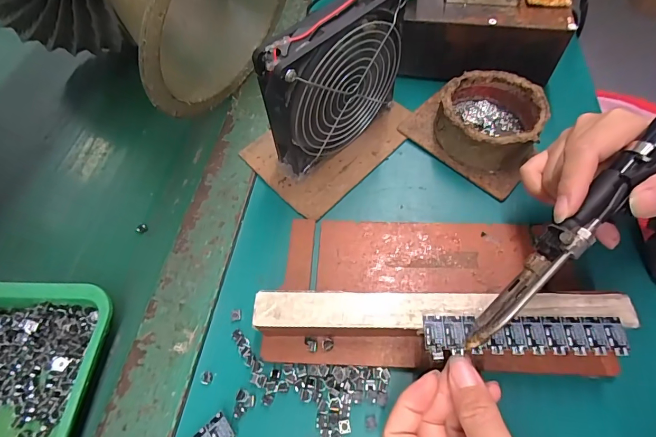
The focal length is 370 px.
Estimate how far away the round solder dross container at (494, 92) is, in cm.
32.1
